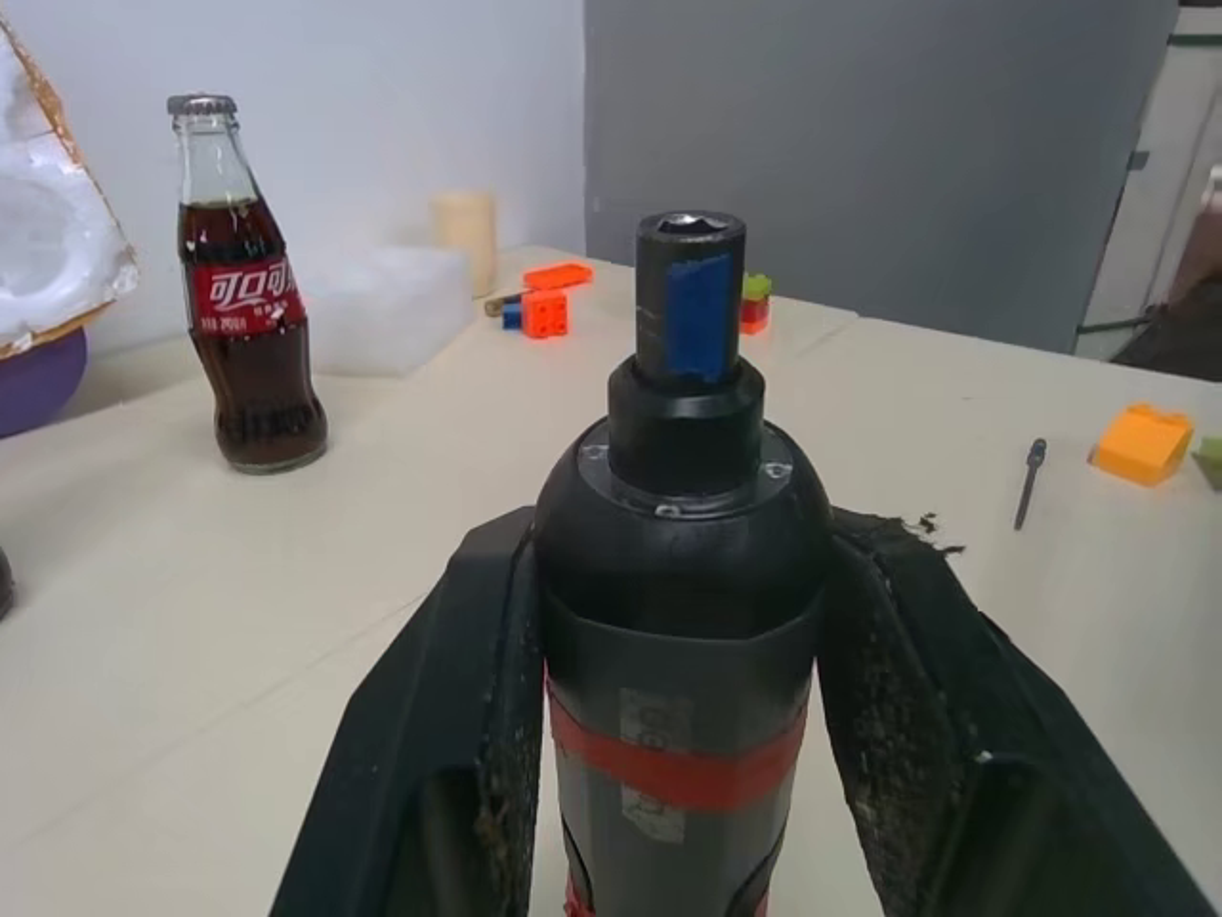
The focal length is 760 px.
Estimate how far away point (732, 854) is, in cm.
9.0
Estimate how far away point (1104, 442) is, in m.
0.403
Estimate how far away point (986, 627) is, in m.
0.068
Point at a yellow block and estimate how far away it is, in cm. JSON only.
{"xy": [1146, 444], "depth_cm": 39.1}
